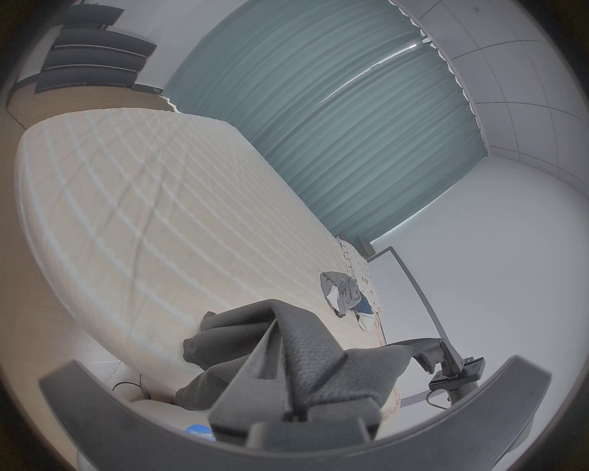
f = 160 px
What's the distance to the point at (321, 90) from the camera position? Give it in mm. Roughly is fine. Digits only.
1214
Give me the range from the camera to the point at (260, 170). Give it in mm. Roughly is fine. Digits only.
1037
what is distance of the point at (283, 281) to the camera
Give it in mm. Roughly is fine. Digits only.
552
